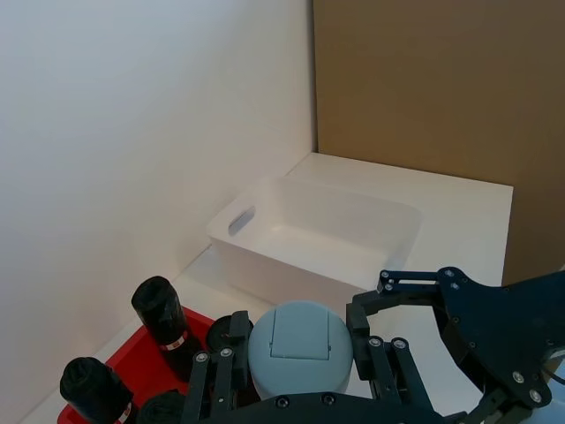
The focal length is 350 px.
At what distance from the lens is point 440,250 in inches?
24.47

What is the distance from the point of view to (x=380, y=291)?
0.239 metres

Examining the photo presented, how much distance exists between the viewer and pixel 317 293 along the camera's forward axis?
0.466 m

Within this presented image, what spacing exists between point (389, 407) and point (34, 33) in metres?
0.454

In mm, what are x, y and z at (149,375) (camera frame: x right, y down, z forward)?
(-179, 225, 460)

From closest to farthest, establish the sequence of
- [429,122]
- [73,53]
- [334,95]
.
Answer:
1. [73,53]
2. [429,122]
3. [334,95]

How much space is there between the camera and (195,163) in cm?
60.5

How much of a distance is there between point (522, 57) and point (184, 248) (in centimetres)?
72.2

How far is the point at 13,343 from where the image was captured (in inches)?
15.93

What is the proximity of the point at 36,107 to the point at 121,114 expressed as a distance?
0.339 feet

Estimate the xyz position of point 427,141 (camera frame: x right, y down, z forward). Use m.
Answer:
(0.337, -0.153, 0.814)

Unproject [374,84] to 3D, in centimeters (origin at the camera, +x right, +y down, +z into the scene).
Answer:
(21.3, -28.8, 81.5)

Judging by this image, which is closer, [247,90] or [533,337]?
[533,337]

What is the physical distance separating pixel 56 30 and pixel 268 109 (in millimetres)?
451

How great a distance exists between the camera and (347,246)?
24.98 inches

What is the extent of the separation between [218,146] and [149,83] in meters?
0.183

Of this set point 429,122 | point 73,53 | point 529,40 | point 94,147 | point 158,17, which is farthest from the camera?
point 429,122

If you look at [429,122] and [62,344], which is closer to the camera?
[62,344]

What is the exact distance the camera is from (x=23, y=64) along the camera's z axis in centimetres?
35.4

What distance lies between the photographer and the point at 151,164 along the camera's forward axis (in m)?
0.522

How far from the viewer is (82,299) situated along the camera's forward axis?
0.470 m

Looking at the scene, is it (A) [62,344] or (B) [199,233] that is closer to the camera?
(A) [62,344]

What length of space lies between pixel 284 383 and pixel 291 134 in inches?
30.38
